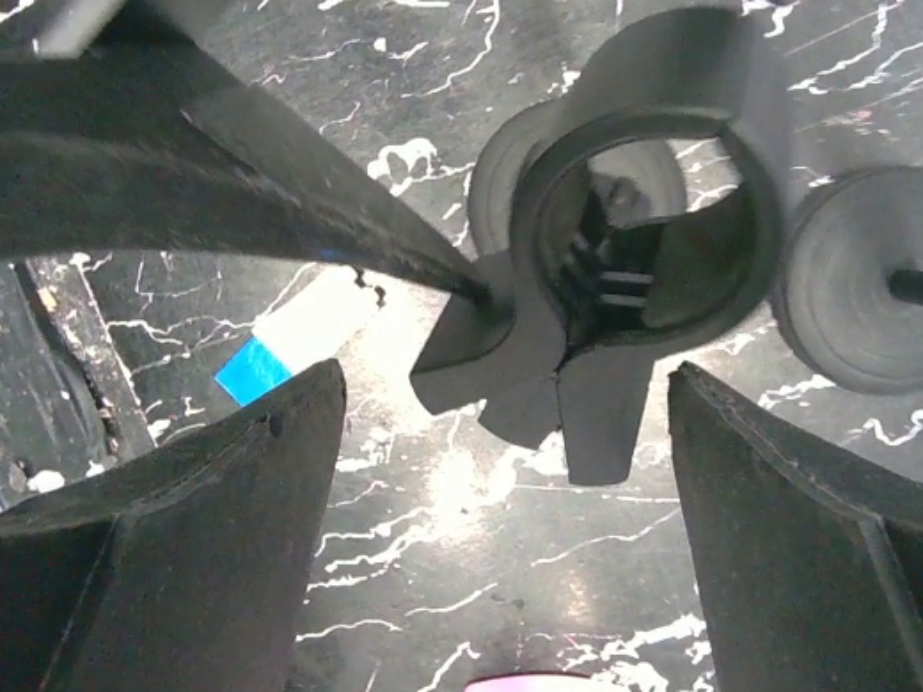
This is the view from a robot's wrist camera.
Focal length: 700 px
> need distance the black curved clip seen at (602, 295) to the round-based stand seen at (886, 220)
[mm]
256 mm.
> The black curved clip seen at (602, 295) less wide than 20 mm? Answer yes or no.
No.
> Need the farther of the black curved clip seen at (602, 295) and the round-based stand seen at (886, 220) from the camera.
The round-based stand.
